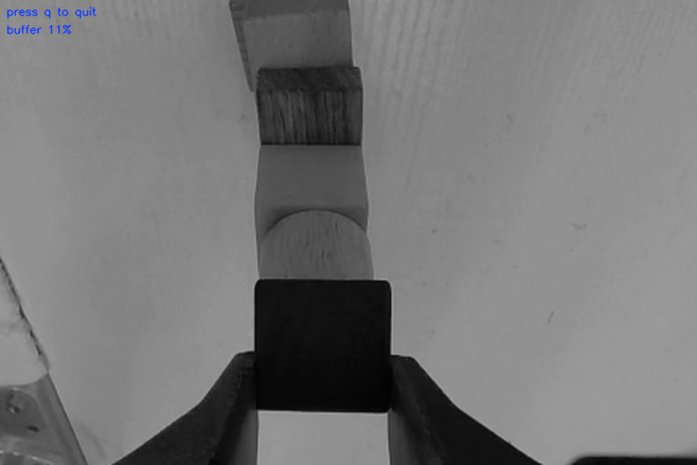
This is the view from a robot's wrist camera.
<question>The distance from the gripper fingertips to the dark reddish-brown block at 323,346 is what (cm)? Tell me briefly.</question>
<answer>I'd put it at 1.6 centimetres.</answer>
